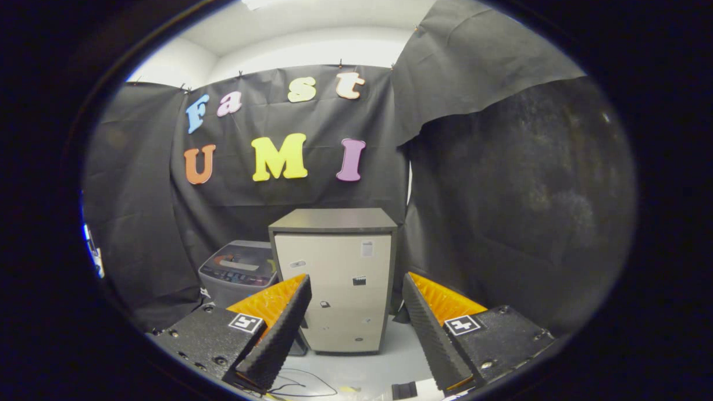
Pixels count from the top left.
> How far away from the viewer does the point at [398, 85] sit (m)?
0.899 m
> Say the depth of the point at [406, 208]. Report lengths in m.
1.070 m
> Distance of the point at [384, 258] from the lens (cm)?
53.6 cm
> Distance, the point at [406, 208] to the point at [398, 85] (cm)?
87.4 cm
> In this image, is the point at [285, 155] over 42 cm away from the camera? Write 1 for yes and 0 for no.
1
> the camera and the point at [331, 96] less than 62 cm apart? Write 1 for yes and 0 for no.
0
